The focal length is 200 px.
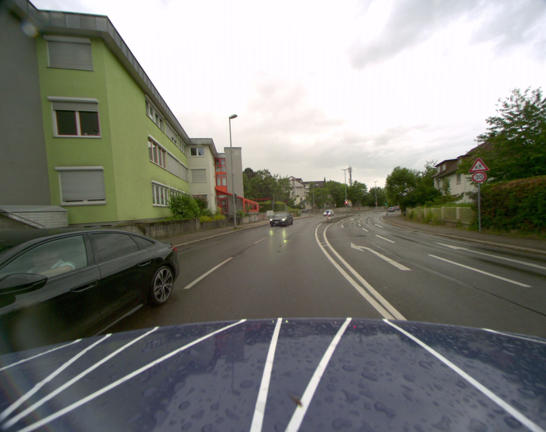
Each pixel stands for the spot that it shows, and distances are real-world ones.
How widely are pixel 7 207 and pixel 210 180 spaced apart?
1882cm

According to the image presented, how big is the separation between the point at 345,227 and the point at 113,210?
59.3ft

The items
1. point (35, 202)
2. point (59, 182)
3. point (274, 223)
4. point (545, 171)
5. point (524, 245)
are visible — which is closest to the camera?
point (524, 245)

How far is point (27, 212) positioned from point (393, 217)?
38400mm

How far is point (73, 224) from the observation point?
400 inches

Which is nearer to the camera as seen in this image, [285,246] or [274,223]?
[285,246]

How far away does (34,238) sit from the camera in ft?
23.5

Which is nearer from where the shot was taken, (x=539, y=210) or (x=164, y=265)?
(x=164, y=265)

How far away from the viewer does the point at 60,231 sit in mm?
10109

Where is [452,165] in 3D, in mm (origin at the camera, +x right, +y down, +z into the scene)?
(29000, -8025, 31840)

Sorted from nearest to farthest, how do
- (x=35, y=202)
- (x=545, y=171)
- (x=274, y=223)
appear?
(x=35, y=202) < (x=545, y=171) < (x=274, y=223)

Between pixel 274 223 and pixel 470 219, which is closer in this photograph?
pixel 470 219

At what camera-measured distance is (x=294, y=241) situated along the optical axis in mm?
11655

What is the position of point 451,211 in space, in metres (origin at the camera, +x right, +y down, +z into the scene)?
(14.42, -0.39, 15.95)

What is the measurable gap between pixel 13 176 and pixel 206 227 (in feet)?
36.9

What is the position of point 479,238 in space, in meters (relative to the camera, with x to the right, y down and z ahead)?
(10.66, 1.14, 10.14)

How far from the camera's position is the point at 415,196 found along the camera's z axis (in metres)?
31.4

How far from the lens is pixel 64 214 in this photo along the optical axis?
31.4ft

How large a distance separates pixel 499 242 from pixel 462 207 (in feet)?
27.7

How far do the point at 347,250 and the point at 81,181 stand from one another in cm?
1291

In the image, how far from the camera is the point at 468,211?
1275 cm

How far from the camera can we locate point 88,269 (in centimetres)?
259

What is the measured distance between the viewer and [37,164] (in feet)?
31.3
